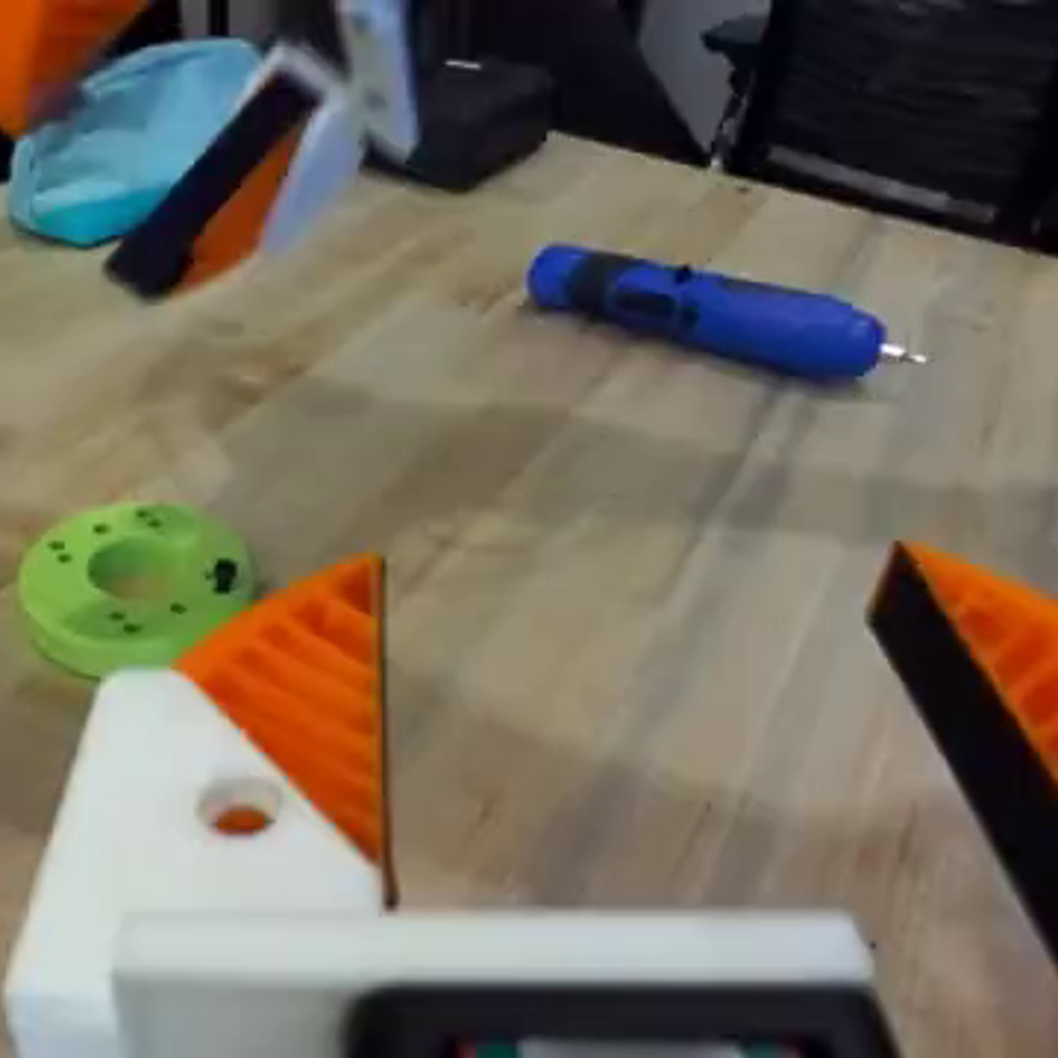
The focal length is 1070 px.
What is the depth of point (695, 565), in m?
0.471
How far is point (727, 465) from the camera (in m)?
0.537
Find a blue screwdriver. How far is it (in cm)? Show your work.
Pixel: (797, 333)
Endpoints: (531, 280), (920, 356)
Size in the image = √((920 − 531)² + (356 − 280)²) = 396 px
Real size ≈ 23.7 cm
Distance from the camera = focal length × real size ÷ size in the image = 1070 × 23.7 ÷ 396 = 64.0 cm
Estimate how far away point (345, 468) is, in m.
0.507
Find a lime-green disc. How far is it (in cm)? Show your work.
Pixel: (136, 574)
Endpoints: (26, 613), (248, 558)
Size in the image = √((248 − 26)² + (613 − 558)²) = 229 px
Real size ≈ 8.3 cm
Distance from the camera = focal length × real size ÷ size in the image = 1070 × 8.3 ÷ 229 = 38.8 cm
